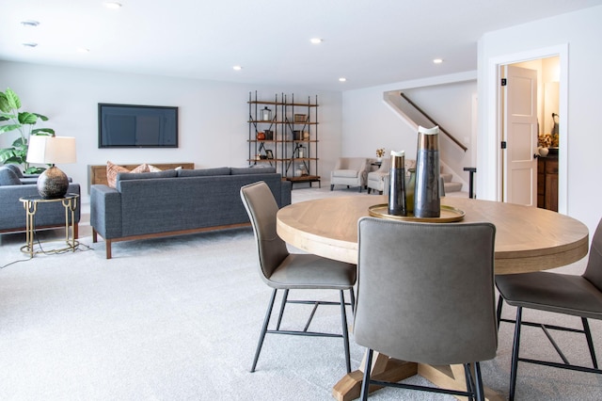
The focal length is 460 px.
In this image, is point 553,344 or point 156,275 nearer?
point 553,344

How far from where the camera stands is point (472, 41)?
5.81 meters

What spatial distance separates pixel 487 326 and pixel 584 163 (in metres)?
3.99

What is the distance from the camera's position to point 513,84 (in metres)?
5.29

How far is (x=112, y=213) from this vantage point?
13.4 feet

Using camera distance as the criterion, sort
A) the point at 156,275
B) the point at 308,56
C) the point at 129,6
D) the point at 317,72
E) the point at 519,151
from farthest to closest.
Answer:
the point at 317,72
the point at 308,56
the point at 519,151
the point at 129,6
the point at 156,275

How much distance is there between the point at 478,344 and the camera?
131cm

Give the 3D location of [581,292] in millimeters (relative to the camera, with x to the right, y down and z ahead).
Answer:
(1090, 356, 1767)

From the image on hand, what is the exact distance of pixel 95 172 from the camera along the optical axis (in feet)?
25.2

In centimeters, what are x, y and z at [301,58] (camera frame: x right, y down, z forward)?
(1, -211, 677)

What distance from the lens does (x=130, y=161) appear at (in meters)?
8.24

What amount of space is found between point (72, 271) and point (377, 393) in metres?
2.81

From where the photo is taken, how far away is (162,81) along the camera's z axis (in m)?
8.46

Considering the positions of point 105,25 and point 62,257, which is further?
point 105,25

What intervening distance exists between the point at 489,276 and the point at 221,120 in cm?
846

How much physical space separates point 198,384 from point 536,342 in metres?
1.68

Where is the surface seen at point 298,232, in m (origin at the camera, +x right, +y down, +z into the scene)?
(-0.01, 0.12, 1.69)

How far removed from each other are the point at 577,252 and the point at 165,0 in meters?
3.87

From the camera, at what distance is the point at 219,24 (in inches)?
192

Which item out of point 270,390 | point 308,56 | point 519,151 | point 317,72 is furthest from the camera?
point 317,72

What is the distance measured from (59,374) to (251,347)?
0.86 metres

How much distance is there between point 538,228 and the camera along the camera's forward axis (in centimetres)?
170

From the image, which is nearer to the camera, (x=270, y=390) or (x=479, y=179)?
(x=270, y=390)
